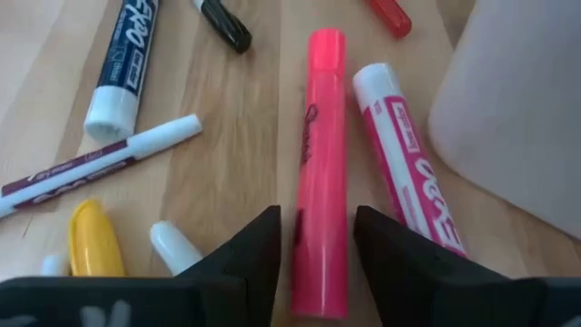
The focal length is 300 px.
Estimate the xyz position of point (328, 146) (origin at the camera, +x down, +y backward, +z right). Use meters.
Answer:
(-0.006, -0.106, 0.013)

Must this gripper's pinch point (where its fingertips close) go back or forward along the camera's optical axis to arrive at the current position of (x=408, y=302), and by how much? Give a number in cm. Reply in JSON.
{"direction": "back", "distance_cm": 4.1}

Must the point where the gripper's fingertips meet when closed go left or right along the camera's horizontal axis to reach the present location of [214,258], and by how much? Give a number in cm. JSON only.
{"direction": "left", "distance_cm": 2.8}

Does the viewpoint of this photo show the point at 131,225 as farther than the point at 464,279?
Yes

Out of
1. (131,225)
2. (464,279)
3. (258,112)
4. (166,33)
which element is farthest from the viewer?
(166,33)

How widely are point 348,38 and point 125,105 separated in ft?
0.362

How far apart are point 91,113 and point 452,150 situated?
0.142 m

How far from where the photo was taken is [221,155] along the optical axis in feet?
0.408

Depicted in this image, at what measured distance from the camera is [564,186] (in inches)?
3.42

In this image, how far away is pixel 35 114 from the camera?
0.458 ft

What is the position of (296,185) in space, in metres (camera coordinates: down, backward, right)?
(0.008, -0.117, 0.002)

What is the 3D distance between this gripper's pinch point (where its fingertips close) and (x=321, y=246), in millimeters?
19

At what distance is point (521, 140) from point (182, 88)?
0.136 meters

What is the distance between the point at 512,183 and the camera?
10.0cm

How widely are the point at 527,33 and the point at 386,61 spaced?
81 millimetres

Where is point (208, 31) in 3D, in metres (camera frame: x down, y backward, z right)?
(-0.072, -0.158, -0.045)

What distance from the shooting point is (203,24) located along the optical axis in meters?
0.161

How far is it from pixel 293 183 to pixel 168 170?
5.3 centimetres

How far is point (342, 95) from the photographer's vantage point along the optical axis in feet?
0.391

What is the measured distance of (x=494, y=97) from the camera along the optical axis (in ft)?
0.266

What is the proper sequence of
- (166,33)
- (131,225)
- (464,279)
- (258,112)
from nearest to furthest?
(464,279)
(131,225)
(258,112)
(166,33)

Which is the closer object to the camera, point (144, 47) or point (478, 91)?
point (478, 91)

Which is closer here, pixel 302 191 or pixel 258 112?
pixel 302 191

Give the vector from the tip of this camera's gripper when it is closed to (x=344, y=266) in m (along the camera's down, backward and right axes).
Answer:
(0.013, 0.017, 0.006)

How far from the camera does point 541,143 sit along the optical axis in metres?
0.080

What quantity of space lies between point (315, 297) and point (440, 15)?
0.154 m

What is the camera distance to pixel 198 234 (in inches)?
4.34
